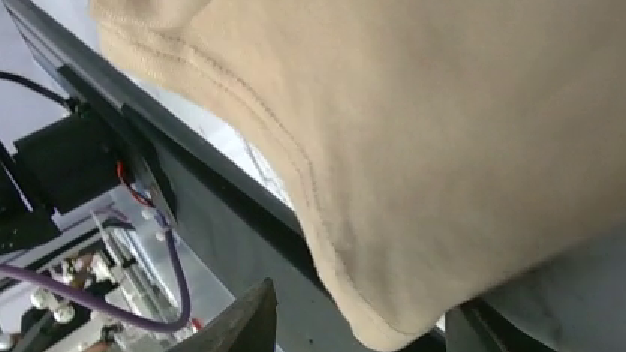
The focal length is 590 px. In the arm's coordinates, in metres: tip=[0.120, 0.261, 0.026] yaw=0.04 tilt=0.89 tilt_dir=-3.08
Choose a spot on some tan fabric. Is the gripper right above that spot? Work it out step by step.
Tan fabric: at (472, 51)
Going straight down, the gripper lands at: (371, 288)
Error right in the image ≈ 0.012 m
Error up in the image ≈ 0.073 m
Image right, in the arm's axes = (cos(yaw), sin(yaw)) = (cos(0.04), sin(0.04)) = (0.999, 0.040)
Image up, in the arm's axes = (-sin(yaw), cos(yaw)) = (-0.040, 0.999)
Move = error right × image right + error up × image up = 0.012 × (0.999, 0.040) + 0.073 × (-0.040, 0.999) = (0.009, 0.073) m
Goal = tip + move = (0.120, 0.261) + (0.009, 0.073) = (0.129, 0.334) m
Distance to move = √(0.009² + 0.073²) = 0.074 m
Lined up (within 0.02 m)? 0.074 ≥ 0.02, so no
